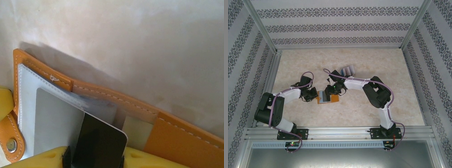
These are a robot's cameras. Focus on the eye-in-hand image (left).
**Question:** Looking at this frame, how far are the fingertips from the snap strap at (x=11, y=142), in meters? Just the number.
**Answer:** 0.077

